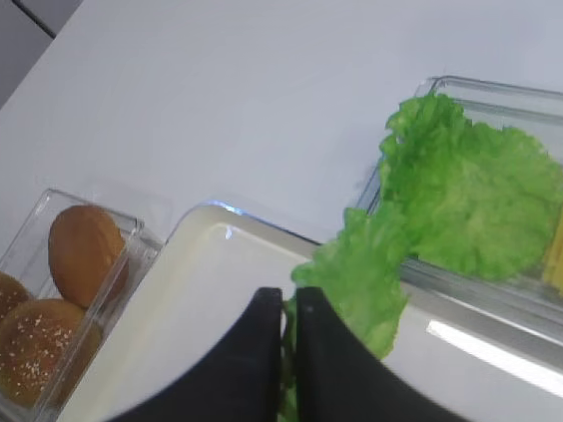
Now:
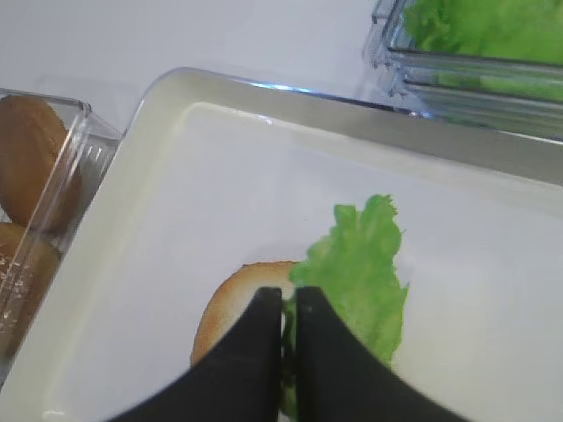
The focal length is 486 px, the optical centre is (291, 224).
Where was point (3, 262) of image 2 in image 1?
[60, 332]
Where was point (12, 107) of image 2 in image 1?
[82, 215]
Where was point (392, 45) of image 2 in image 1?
hidden
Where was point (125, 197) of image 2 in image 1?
[159, 290]
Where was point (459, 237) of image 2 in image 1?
[400, 354]
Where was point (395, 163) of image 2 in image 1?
hidden
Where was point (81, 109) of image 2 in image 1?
[135, 223]
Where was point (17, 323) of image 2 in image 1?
[65, 381]
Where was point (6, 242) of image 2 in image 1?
[63, 317]
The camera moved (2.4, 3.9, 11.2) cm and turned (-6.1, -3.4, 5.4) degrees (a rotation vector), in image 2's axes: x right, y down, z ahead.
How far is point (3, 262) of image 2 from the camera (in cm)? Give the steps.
In image 1: (60, 332)
Lens distortion: small
With the camera's turn undone = (60, 332) rotated by (6.1, 3.4, -5.4) degrees = (107, 296)
Parallax in x = 107 − 3 = 104 px
Pixels from centre = 107 − 291 = -184 px
Depth = (focal length × move right − pixels from centre × move ahead) / parallax = (486 × 2.4 − (-184) × 11.2) / 104 = (1166.4 − (-2060.8)) / 104 = 3227.2 / 104 = 31.0 cm
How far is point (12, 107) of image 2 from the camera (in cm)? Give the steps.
In image 1: (82, 215)
Lens distortion: small
With the camera's turn undone = (82, 215) rotated by (6.1, 3.4, -5.4) degrees = (112, 182)
Parallax in x = 112 − 12 = 100 px
Pixels from centre = 112 − 291 = -179 px
Depth = (focal length × move right − pixels from centre × move ahead) / parallax = (486 × 2.4 − (-179) × 11.2) / 100 = (1166.4 − (-2004.8)) / 100 = 3171.2 / 100 = 31.7 cm
